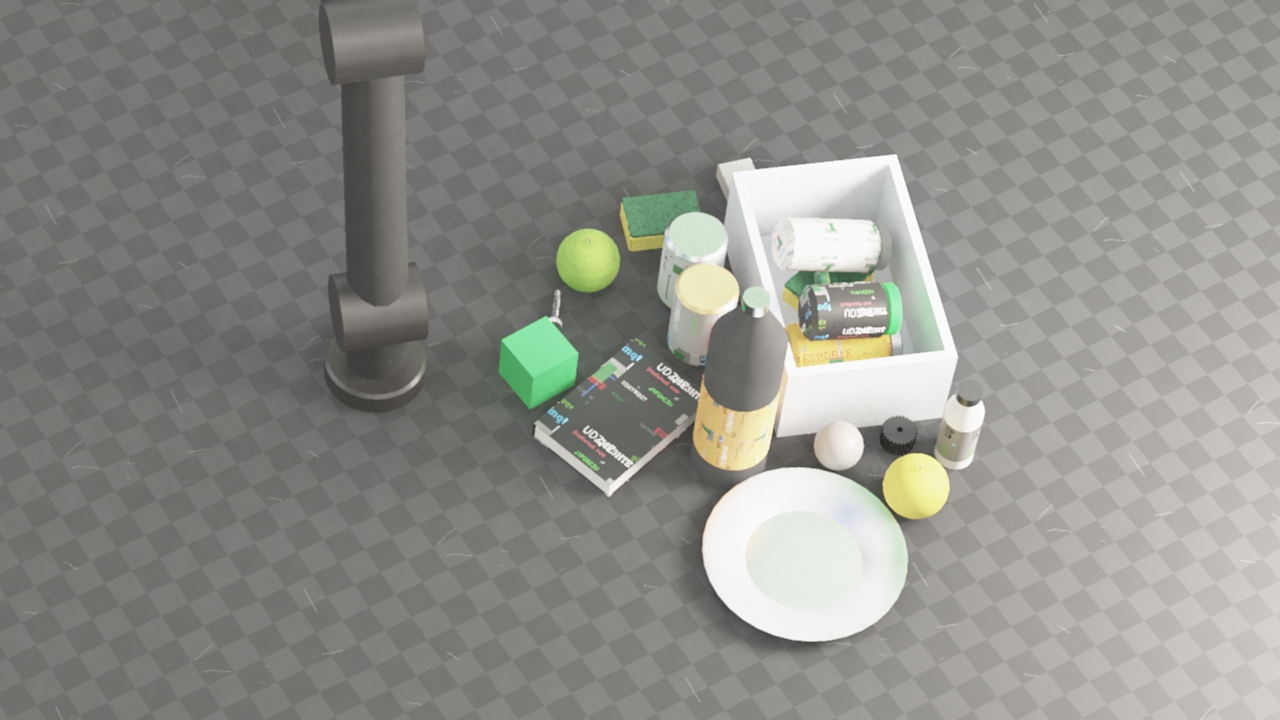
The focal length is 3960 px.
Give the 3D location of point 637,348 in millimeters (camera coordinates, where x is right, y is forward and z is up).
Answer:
(-3, 4634, 13)

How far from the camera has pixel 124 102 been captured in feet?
15.807

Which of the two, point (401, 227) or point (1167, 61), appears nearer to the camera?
point (401, 227)

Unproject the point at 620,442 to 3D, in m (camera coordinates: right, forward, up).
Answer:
(-0.022, 4.554, -0.095)

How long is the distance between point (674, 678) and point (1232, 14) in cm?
125.3

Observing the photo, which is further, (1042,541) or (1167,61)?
(1167,61)

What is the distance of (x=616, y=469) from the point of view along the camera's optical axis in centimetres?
453.1

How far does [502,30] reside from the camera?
4936 mm

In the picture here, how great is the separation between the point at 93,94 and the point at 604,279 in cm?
68.1

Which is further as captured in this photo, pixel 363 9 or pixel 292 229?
pixel 292 229

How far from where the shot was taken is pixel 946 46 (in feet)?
16.347

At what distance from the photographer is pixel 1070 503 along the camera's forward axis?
4589 mm

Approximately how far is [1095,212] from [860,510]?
0.556m

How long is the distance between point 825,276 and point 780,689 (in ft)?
1.791

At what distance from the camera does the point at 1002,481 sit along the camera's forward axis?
4599mm

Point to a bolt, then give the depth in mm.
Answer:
(556,310), 4672 mm

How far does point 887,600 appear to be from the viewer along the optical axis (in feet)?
14.660

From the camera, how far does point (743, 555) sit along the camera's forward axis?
4502 mm
